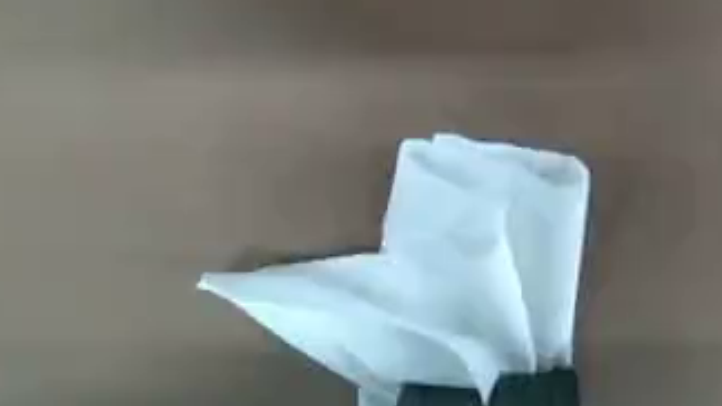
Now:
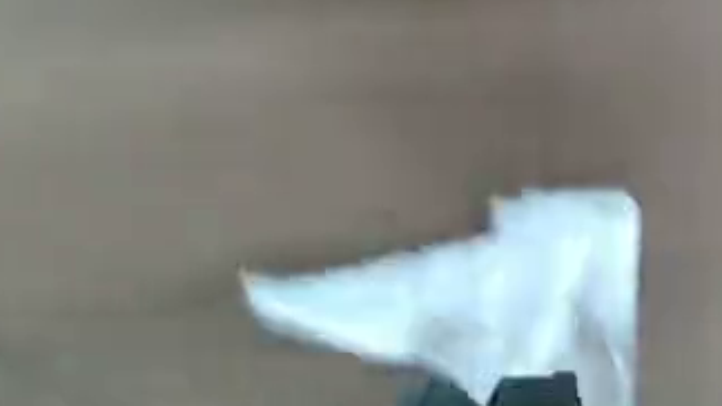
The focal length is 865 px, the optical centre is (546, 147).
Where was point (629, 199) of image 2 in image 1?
[582, 168]
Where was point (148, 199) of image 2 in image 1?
out of view
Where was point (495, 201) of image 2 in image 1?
[400, 144]
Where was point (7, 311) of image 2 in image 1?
out of view
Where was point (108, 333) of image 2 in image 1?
out of view
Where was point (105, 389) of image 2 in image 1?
out of view
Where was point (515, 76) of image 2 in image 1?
out of view
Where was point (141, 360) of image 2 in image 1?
out of view
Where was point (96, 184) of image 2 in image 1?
out of view
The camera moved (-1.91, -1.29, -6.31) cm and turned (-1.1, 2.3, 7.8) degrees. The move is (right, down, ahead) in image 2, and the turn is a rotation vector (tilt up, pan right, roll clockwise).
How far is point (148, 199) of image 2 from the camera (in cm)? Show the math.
Match in image 1: out of view, so can't triangulate
Depth by eye ≈ 20.3 cm
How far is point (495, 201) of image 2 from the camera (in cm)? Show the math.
Match in image 1: (400, 144)
Lens distortion: small
Without the rotation = (400, 144) rotated by (1.1, -2.3, -7.8) degrees = (364, 150)
Disparity in x = 364 - 495 = -131 px
Pixels from centre = 364 - 546 = -182 px
Depth = (focal length · move right - pixels from centre · move ahead) / disparity = (865 · (-1.91) - (-182) · (-6.31)) / (-131) = (-1652.15 - 1148.42) / (-131) = -2800.57 / (-131) = 21.4 cm
